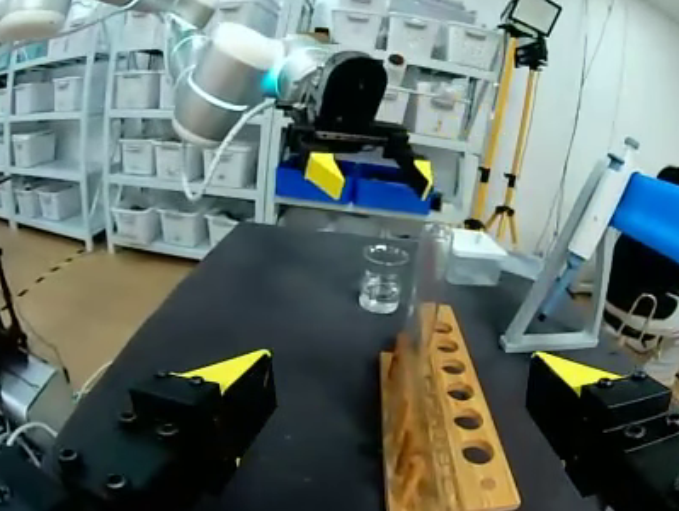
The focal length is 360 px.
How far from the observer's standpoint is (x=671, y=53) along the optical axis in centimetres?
173.0

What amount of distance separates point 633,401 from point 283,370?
0.360 meters

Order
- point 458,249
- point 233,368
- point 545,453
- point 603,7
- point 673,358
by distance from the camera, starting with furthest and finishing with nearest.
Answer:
point 603,7 → point 673,358 → point 458,249 → point 545,453 → point 233,368

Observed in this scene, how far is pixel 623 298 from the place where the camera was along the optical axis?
120.8cm

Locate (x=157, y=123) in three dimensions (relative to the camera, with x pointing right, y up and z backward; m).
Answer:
(-1.405, 0.935, -2.318)

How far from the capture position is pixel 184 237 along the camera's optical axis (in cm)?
213.6

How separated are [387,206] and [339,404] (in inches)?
63.45

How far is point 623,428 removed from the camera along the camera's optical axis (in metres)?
0.056

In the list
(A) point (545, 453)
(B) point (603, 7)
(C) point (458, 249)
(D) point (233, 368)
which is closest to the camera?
(D) point (233, 368)

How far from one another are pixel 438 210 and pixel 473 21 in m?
1.358

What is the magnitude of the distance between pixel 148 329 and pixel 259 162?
1621 mm

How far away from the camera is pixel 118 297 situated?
1.751 m

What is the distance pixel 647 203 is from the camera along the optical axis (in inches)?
10.05

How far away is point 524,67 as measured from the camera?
195.3 cm

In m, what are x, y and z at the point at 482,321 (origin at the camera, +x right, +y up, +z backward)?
(0.211, -0.101, -0.504)

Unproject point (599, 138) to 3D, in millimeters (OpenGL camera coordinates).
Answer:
(1974, 892, -2123)

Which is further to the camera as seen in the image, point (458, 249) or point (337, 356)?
point (458, 249)

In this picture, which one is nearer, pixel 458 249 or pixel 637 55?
pixel 458 249

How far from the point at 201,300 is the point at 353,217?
1796 millimetres

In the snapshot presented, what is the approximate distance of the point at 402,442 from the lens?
0.846 feet

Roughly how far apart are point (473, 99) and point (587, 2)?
4.737 ft

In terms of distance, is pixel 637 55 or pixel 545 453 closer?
pixel 545 453

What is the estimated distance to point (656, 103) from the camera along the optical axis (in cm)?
193.4
